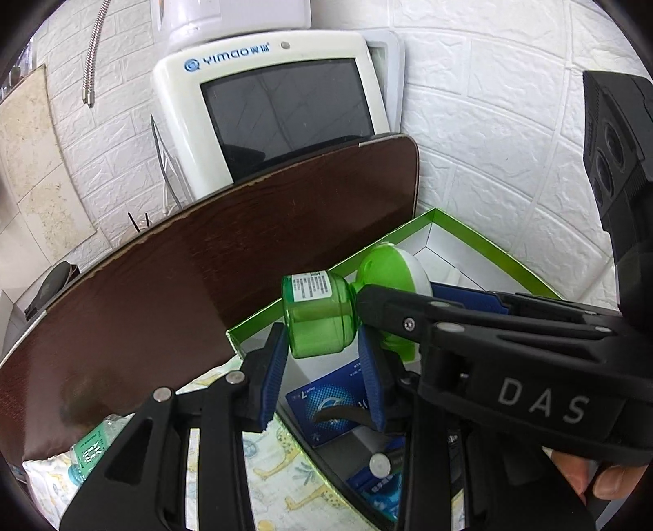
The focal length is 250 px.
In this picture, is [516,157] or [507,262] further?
[507,262]

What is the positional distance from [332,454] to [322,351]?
0.434 feet

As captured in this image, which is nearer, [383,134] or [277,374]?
[277,374]

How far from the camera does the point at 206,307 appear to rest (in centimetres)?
17.2

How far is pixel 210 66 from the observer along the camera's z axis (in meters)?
0.124

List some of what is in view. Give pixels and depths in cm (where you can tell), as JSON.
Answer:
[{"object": "clear green bottle", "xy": [318, 314]}, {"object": "dark screen", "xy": [294, 106], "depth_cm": 17.9}, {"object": "printed cloth", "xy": [285, 469], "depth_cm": 16.0}, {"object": "white brick wall", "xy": [489, 122], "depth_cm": 17.2}, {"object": "blue packet", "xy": [326, 408], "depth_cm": 15.6}, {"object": "dark brown board", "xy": [204, 286], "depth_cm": 16.1}]

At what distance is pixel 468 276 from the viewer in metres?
0.286

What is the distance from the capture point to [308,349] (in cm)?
10.9

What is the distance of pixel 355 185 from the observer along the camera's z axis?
0.204 m

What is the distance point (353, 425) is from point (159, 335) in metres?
0.167

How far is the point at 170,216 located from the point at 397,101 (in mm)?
245

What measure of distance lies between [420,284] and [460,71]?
222 millimetres

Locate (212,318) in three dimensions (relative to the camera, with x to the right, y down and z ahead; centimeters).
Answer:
(-9.2, 4.0, 18.0)

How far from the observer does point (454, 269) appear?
0.967ft

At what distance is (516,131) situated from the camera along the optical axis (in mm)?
154

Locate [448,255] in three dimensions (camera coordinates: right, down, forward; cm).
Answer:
(15.9, -1.6, 30.1)

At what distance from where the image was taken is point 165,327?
154 mm

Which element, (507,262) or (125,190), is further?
(125,190)
